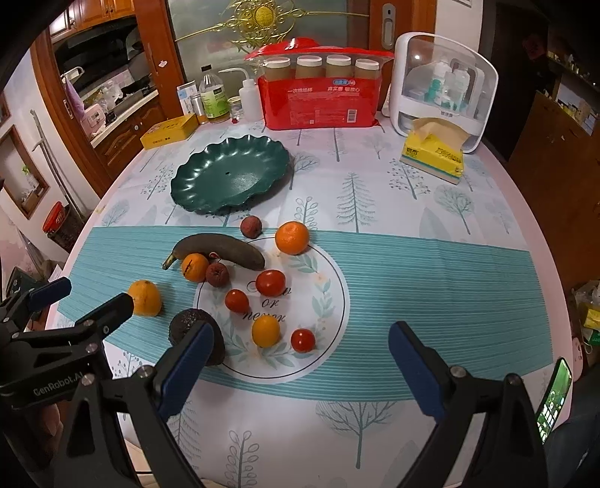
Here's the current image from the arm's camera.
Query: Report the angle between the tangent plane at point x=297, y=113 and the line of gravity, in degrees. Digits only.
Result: 10
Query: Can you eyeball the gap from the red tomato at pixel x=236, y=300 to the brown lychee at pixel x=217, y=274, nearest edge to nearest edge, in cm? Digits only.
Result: 2.1
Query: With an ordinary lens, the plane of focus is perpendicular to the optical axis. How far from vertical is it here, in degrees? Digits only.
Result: 55
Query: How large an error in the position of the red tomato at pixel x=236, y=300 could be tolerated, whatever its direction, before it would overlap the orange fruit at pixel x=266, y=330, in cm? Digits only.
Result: 2.5
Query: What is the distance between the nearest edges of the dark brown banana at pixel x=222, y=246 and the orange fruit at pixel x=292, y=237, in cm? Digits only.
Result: 2.3
